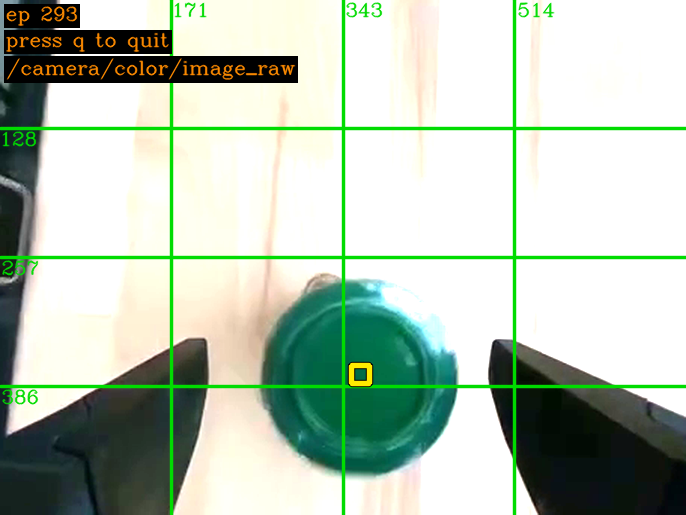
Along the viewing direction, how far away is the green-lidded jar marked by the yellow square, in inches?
4.3 inches
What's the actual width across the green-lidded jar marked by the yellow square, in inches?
1.7 inches
